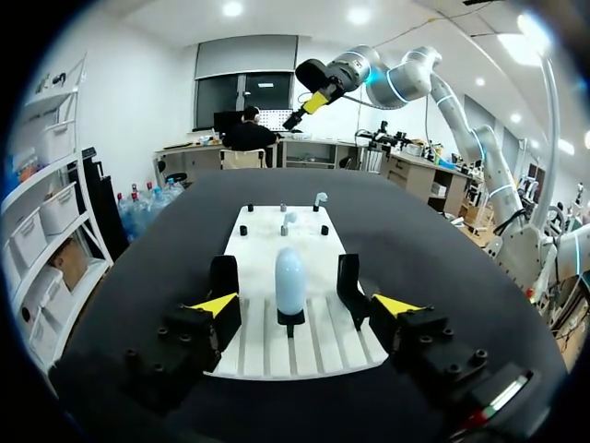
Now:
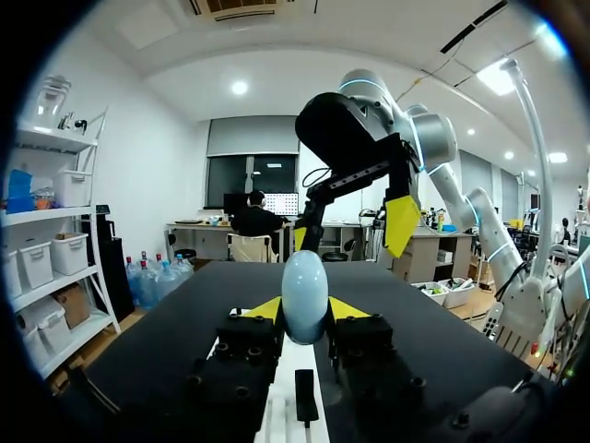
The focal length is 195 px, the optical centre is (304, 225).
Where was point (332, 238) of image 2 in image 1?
[325, 155]
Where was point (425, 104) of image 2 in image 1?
[434, 46]
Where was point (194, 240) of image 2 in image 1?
[184, 164]
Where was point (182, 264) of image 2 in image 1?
[174, 188]
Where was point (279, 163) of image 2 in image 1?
[272, 83]
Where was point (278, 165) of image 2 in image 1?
[271, 85]
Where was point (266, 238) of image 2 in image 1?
[260, 152]
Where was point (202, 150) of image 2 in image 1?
[189, 74]
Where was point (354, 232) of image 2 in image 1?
[349, 150]
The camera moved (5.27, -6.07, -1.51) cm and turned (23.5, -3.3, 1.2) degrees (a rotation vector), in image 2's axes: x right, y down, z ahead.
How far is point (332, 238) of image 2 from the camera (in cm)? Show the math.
Match in image 1: (325, 155)
Lens distortion: small
With the camera's turn undone = (325, 155) rotated by (-23.5, 3.3, -1.2) degrees = (334, 237)
Shift in x = 334 − 332 = 2 px, too small to triangulate
Estimated depth ≈ 283.4 cm
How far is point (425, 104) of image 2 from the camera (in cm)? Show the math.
Match in image 1: (434, 46)
Lens distortion: too large to triangulate
Estimated depth ≈ 183.8 cm
